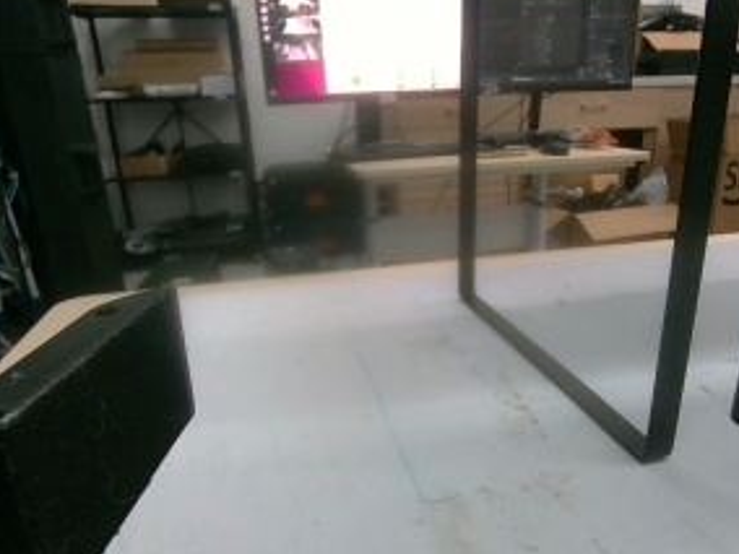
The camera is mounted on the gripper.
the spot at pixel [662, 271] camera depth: 0.42 m
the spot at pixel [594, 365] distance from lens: 0.28 m
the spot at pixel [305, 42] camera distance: 1.55 m
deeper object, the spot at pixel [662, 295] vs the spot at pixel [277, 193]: the spot at pixel [277, 193]
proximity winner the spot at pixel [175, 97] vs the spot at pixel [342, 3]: the spot at pixel [342, 3]
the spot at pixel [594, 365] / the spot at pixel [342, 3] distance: 1.49 m
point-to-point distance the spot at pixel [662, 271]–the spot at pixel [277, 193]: 2.31 m
